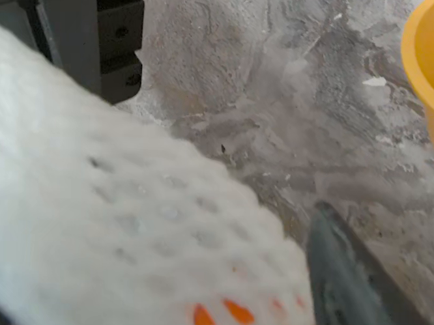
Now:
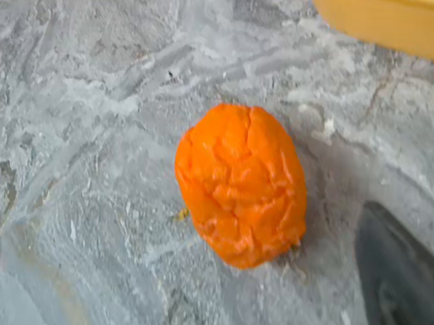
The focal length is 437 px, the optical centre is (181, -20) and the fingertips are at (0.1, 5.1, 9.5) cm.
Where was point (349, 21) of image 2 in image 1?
out of view
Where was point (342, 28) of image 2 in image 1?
out of view
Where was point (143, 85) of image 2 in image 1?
[189, 149]
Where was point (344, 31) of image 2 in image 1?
out of view
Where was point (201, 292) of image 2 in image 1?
out of view
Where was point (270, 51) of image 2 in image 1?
[352, 169]
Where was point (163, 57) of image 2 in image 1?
[219, 123]
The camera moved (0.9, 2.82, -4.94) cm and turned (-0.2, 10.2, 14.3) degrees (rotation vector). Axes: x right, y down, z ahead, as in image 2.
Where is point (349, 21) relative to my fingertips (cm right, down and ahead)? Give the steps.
Match in image 1: out of view, so can't triangulate
Depth by eye: about 24.8 cm
Right of the camera = (x - centre x) * depth / focal length = (349 - 181) * 24.8 / 437 = 9.5 cm
Down from the camera = (y - centre y) * depth / focal length = (21 - (-20)) * 24.8 / 437 = 2.3 cm
From the fingertips = (right, down, depth) - fingertips = (9.5, 2.3, 24.8) - (0.1, 5.1, 9.5) = (9.4, -2.8, 15.3) cm
Is that point where the fingertips would close? no
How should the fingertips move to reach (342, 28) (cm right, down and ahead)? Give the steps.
Match in image 1: out of view, so can't triangulate
Depth by eye: about 26.1 cm
Right of the camera: about 9.7 cm
Down from the camera: about 2.7 cm
From the fingertips = (right, down, depth) - fingertips = (9.7, 2.7, 26.1) - (0.1, 5.1, 9.5) = (9.6, -2.4, 16.6) cm
Is that point where the fingertips would close? no
